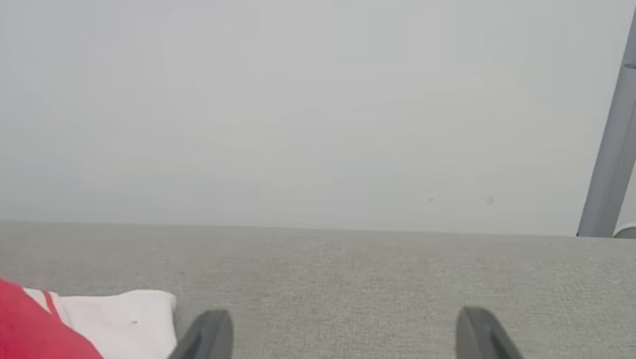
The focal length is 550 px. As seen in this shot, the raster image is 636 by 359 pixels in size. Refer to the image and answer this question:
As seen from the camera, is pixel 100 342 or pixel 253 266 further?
pixel 253 266

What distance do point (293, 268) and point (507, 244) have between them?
168mm

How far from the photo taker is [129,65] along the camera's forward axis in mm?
570

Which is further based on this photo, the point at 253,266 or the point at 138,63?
the point at 138,63

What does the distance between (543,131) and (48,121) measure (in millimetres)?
513

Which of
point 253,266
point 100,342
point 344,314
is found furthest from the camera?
point 253,266

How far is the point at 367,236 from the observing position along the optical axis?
0.434 meters

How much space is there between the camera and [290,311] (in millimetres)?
337

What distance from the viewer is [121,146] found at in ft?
1.978

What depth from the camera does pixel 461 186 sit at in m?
0.592

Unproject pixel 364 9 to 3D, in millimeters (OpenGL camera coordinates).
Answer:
(44, 158, -535)

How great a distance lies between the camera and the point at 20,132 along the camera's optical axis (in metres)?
0.605

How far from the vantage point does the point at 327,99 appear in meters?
0.568

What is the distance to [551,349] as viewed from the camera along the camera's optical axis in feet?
1.002

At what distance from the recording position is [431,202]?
23.70 inches

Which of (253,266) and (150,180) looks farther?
(150,180)

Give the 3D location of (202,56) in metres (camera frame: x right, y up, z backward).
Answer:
(-0.113, 0.119, -0.561)

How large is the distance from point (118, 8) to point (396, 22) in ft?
0.872

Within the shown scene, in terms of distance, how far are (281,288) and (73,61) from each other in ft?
1.177

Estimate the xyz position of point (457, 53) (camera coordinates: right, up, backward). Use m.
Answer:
(0.134, 0.120, -0.543)

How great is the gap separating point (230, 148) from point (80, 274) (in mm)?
245

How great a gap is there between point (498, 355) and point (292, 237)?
34.2 centimetres

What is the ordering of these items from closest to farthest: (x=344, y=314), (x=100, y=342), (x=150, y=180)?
(x=100, y=342)
(x=344, y=314)
(x=150, y=180)
